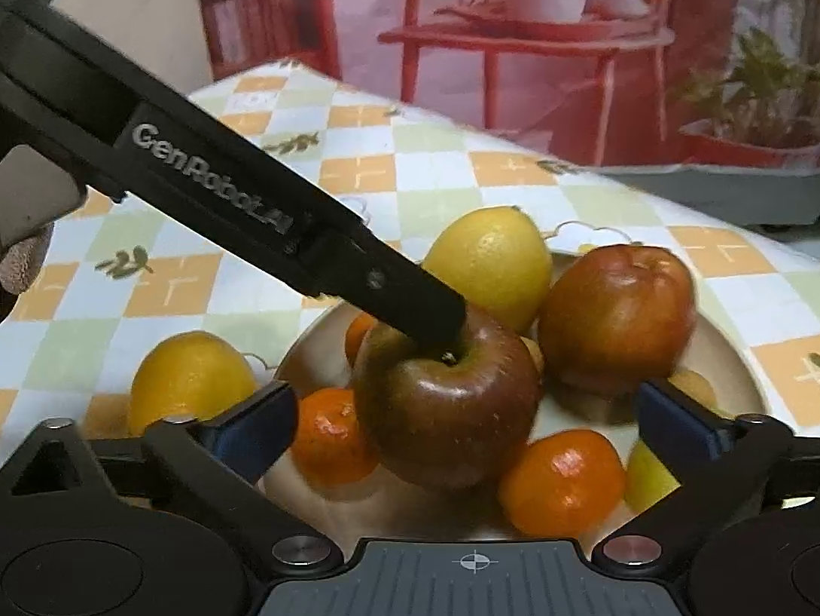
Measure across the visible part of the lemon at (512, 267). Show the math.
Actual size ≈ 5.1 cm
Edges: (449, 226), (548, 291)
Size in pixels = √((548 - 449)² + (291 - 226)²) = 118 px
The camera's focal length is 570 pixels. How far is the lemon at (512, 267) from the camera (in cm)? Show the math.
Distance = focal length × actual size / size in pixels = 570 × 5.1 / 118 = 24.6 cm
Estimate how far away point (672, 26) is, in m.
0.812
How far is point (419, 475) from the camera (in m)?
0.145
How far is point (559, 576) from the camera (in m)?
0.052
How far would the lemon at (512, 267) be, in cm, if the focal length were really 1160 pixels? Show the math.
Distance = focal length × actual size / size in pixels = 1160 × 5.1 / 118 = 50.1 cm
